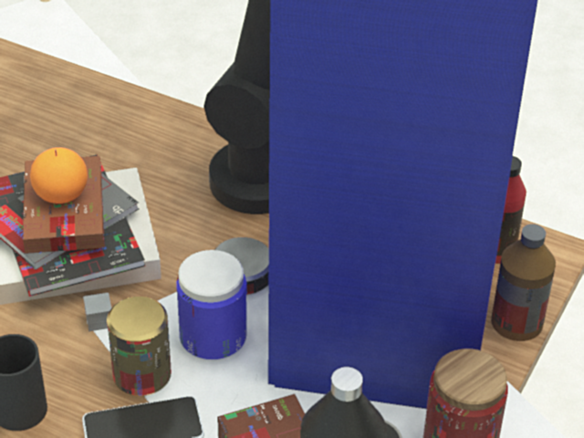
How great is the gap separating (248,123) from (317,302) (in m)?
0.348

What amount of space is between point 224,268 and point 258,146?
0.236m

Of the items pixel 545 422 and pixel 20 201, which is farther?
pixel 20 201

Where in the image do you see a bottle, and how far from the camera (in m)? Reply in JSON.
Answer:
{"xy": [524, 286], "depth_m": 1.742}

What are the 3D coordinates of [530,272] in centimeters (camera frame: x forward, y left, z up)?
(173.1, -29.9, -6.7)

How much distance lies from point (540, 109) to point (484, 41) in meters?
1.945

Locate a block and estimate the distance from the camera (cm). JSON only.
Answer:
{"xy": [97, 311], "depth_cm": 179.1}

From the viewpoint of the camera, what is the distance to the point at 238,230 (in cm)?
195.6

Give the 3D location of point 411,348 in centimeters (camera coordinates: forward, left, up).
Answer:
(165.2, -14.3, -15.4)

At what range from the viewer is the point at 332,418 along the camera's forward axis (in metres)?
1.363

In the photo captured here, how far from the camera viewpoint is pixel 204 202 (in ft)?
6.557

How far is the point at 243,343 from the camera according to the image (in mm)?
1786

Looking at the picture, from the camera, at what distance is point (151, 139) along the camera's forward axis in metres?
2.101

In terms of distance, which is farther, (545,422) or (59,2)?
(59,2)

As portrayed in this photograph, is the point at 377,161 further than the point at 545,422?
No

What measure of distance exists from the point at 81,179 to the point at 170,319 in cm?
21.9

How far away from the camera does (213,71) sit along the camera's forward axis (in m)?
3.329

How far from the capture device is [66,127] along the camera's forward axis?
2.118 meters

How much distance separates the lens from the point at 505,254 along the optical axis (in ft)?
5.759
